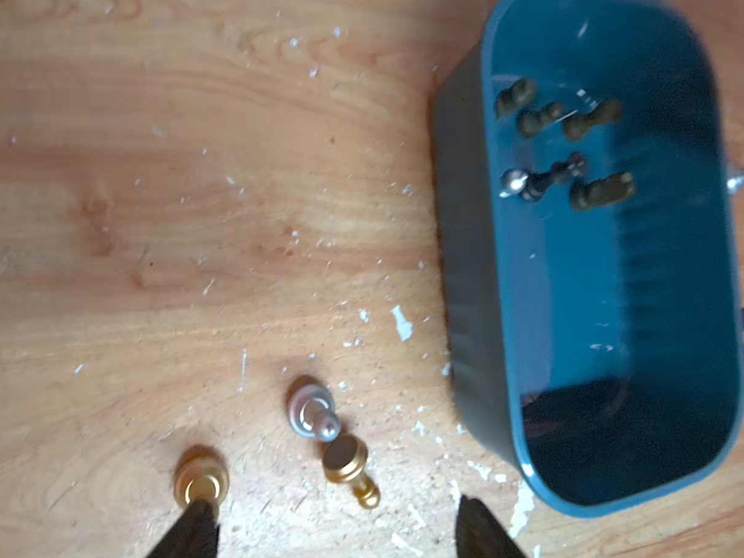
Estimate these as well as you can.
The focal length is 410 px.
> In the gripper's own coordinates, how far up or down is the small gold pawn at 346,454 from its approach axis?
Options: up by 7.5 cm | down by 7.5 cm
down by 7.5 cm
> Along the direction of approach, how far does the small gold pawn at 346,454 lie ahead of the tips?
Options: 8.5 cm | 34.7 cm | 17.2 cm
8.5 cm
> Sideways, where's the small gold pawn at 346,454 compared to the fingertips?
Right by 0.8 cm.
